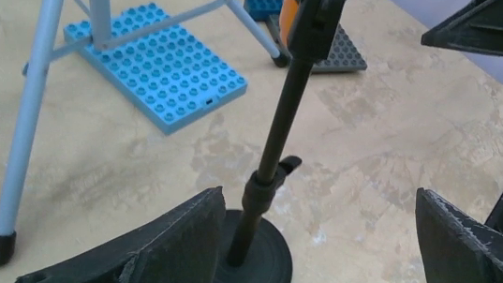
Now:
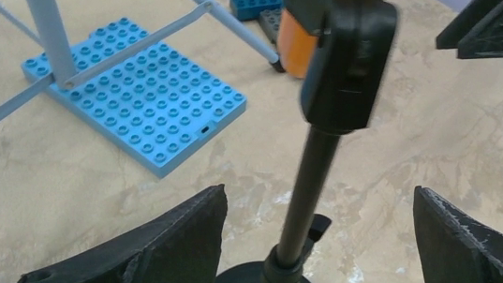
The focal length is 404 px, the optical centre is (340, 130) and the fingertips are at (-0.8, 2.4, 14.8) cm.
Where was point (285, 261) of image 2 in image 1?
[262, 180]
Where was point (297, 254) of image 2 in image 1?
[271, 176]
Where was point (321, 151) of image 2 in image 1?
[296, 79]
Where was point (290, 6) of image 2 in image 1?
out of view
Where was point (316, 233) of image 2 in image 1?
[287, 166]
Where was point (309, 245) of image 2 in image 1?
[281, 175]
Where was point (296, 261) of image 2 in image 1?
[270, 182]
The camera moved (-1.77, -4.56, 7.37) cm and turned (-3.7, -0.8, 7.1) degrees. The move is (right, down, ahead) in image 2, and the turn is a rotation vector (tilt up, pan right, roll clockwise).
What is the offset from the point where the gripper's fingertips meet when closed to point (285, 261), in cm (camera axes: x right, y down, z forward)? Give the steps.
Same point in image 1: (262, 180)
Lens distortion: small
With the camera's turn undone = (262, 180) rotated by (3.7, 0.8, -7.1) degrees = (273, 162)
Disparity in y = 162 - 261 = -99 px
Pixels from centre = 162 - 130 = 32 px
Depth = (focal length * move down - pixels from centre * move ahead) / disparity = (404 * (-4.56) - 32 * 7.37) / (-99) = (-1842.24 - 235.84) / (-99) = -2078.08 / (-99) = 21.0 cm
Right of the camera = (x - centre x) * depth / focal length = (285 - 340) * 21.0 / 404 = -2.9 cm
Down from the camera = (y - centre y) * depth / focal length = (261 - 130) * 21.0 / 404 = 6.8 cm
From the fingertips = (right, down, depth) - fingertips = (-2.9, 6.8, 21.0) - (-0.8, 2.4, 14.8) = (-2.1, 4.4, 6.2) cm
Between the fingers? no
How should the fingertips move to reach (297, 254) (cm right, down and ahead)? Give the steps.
Same point in image 1: (271, 176)
Lens distortion: small
With the camera's turn undone = (271, 176) rotated by (3.7, 0.8, -7.1) degrees = (282, 157)
Disparity in y = 157 - 254 = -97 px
Pixels from centre = 157 - 130 = 27 px
Depth = (focal length * move down - pixels from centre * move ahead) / disparity = (404 * (-4.56) - 27 * 7.37) / (-97) = (-1842.24 - 198.99) / (-97) = -2041.23 / (-97) = 21.0 cm
Right of the camera = (x - centre x) * depth / focal length = (297 - 340) * 21.0 / 404 = -2.2 cm
Down from the camera = (y - centre y) * depth / focal length = (254 - 130) * 21.0 / 404 = 6.4 cm
From the fingertips = (right, down, depth) - fingertips = (-2.2, 6.4, 21.0) - (-0.8, 2.4, 14.8) = (-1.4, 4.0, 6.2) cm
Between the fingers? no
